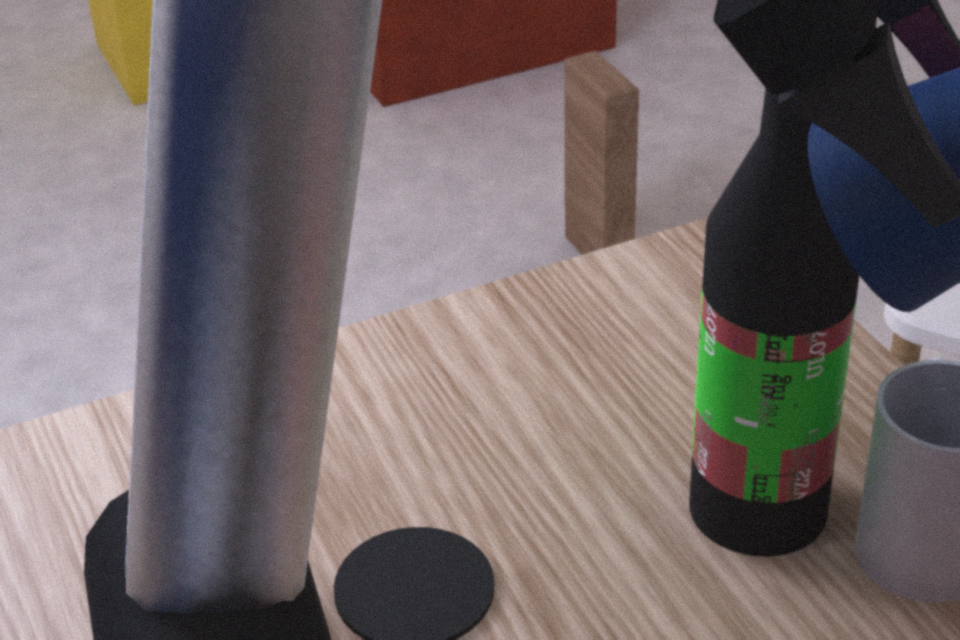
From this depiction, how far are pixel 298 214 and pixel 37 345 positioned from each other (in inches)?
75.03

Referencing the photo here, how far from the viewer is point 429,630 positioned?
2.755ft

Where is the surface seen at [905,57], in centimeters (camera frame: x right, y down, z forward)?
(74.5, -46.0, 287.6)

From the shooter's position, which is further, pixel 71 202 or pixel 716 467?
pixel 71 202

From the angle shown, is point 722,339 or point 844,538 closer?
point 722,339

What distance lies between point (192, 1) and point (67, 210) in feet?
7.231

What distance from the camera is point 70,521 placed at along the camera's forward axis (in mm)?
918

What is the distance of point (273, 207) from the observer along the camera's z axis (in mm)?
477

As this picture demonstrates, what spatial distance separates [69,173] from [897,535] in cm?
205.7

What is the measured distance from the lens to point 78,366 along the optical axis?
2260 mm

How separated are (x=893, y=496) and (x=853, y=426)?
0.141 meters

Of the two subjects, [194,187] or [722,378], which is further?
[722,378]

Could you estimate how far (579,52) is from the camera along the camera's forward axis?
9.528ft

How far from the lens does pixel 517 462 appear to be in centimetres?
94.4

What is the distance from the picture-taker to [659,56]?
2908mm

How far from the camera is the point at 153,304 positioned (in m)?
0.509

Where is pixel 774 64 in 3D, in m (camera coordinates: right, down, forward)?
(0.090, -0.078, 0.504)
